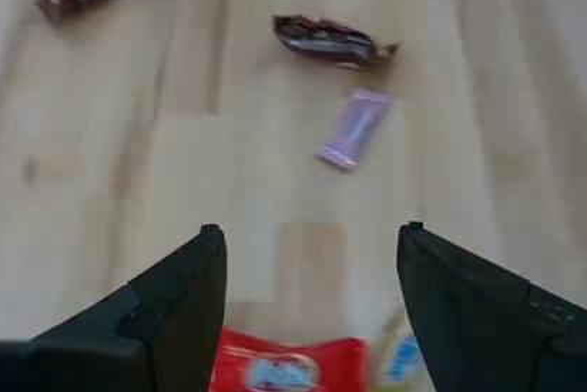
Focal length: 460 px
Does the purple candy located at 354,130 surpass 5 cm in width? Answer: No
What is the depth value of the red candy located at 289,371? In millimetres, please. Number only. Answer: 234
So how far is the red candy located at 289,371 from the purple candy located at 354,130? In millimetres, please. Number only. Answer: 153
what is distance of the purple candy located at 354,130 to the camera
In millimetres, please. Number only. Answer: 306
